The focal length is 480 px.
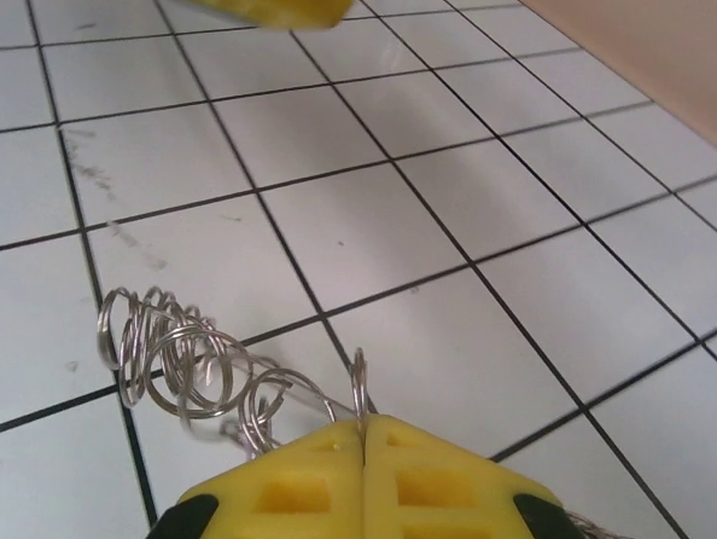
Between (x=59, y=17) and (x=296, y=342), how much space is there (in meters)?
0.357

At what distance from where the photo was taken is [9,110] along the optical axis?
0.309 metres

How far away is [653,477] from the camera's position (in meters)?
0.226

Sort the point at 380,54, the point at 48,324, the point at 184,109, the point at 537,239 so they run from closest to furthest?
1. the point at 48,324
2. the point at 537,239
3. the point at 184,109
4. the point at 380,54

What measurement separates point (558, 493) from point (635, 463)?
4.6cm

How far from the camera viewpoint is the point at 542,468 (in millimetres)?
220

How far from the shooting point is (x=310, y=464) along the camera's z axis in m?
0.072

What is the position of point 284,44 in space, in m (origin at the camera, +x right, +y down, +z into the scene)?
(-0.065, -0.198, 0.416)

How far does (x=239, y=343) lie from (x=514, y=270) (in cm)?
17.0

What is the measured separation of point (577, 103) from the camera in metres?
0.434

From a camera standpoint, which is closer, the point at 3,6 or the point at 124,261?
the point at 124,261

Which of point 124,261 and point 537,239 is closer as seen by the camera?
point 124,261

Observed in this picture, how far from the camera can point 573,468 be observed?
0.729 feet

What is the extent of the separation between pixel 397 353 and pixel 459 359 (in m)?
0.033

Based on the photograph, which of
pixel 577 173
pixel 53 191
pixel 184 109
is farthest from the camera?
pixel 577 173

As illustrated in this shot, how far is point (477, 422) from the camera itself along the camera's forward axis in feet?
0.750

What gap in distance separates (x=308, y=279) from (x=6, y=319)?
14.6 centimetres

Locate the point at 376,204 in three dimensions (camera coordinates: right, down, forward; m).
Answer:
(0.011, -0.042, 0.310)

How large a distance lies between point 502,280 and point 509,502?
0.236 m

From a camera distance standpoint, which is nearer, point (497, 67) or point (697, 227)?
point (697, 227)

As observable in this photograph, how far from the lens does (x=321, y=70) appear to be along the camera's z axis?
400 millimetres

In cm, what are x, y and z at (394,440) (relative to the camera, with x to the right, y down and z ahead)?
(0.6, 2.9, 8.1)

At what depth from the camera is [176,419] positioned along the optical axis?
0.206 meters
